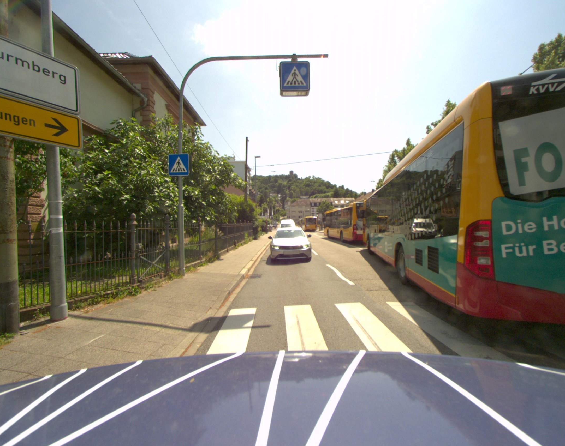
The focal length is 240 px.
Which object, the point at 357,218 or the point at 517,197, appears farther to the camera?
the point at 357,218

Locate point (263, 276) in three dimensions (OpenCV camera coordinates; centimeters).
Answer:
(-68, 187, 823)

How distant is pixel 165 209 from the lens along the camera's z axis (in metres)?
7.38

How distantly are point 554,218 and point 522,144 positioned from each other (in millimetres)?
814

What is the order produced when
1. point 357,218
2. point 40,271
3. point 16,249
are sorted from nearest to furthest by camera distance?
1. point 40,271
2. point 16,249
3. point 357,218

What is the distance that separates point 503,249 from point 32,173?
711 cm

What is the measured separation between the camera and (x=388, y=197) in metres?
7.18

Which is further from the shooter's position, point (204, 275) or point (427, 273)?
point (204, 275)

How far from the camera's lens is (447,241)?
3.23 metres

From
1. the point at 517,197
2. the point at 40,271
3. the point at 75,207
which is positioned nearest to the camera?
the point at 517,197

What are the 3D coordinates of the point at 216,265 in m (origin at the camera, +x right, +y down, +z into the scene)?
(-2.62, 1.69, 9.34)

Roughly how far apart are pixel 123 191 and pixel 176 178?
6.35 feet

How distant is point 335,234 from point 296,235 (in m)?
10.7

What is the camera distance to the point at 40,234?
137 inches

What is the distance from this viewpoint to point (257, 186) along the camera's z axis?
25.4 meters

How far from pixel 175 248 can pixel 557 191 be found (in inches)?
558

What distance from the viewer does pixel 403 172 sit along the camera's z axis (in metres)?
5.65

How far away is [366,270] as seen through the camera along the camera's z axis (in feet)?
26.5

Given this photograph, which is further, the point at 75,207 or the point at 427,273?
the point at 75,207

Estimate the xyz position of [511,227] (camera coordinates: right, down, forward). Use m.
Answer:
(2.40, 0.05, 2.50)

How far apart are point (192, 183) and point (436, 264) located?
879 cm

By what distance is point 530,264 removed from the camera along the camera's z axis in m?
2.43

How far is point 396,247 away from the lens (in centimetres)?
605
